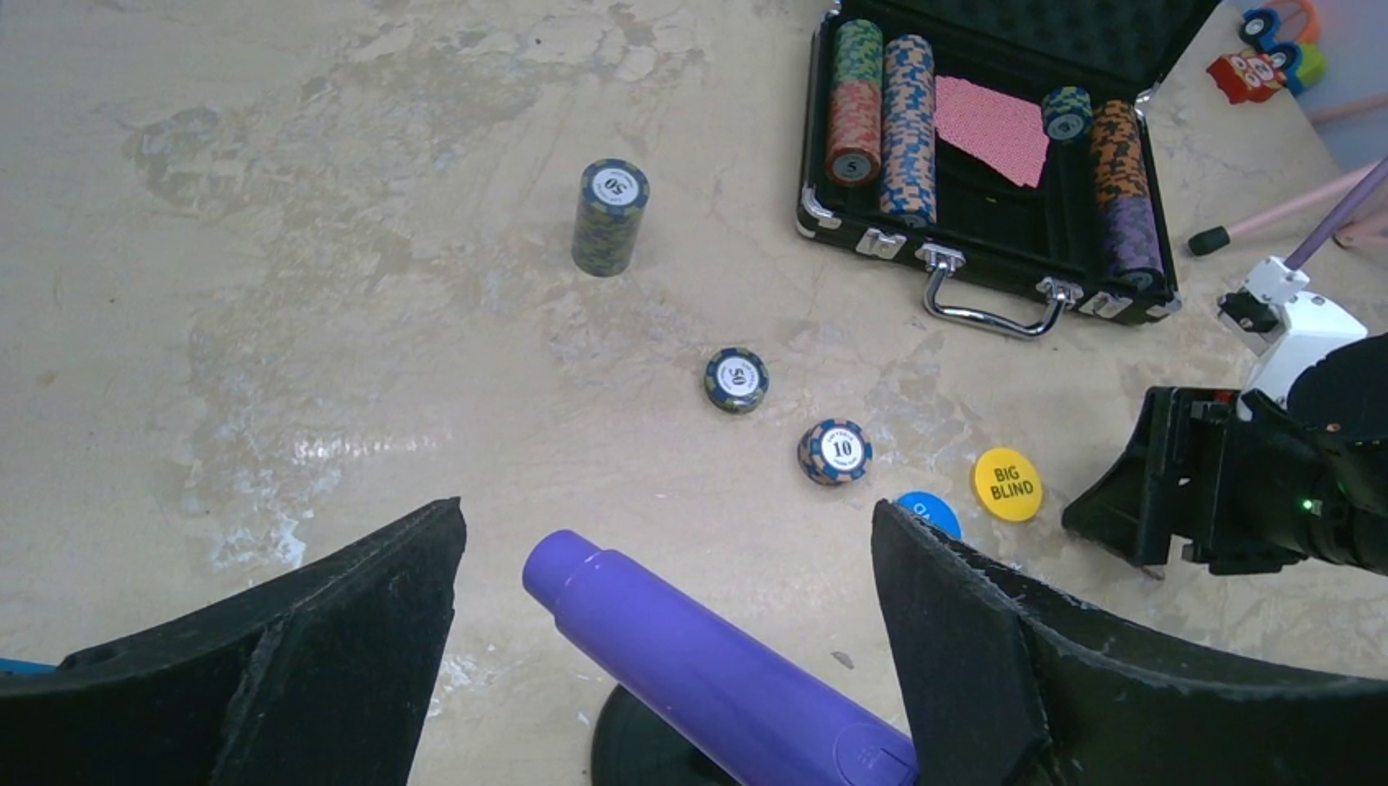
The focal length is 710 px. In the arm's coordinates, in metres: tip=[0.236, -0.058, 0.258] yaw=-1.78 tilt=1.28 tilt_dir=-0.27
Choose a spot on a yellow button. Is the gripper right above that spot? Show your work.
Yellow button: at (1009, 490)
Going straight down, the gripper lands at: (626, 574)
Gap right in the picture ≈ 0.269 m
Gap up in the picture ≈ 0.099 m
Picture right, in the arm's axes = (cos(yaw), sin(yaw)) = (cos(-1.78), sin(-1.78)) = (-0.208, -0.978)
Picture up, in the arm's axes = (-sin(yaw), cos(yaw)) = (0.978, -0.208)
Move = gap right · picture right + gap up · picture up = 0.269 · (-0.208, -0.978) + 0.099 · (0.978, -0.208) = (0.041, -0.284) m
Goal = tip + move = (0.236, -0.058) + (0.041, -0.284) = (0.277, -0.342) m
Distance to move = √(0.041² + (-0.284)²) = 0.287 m
Lined up (within 0.02 m)? 0.287 ≥ 0.02, so no
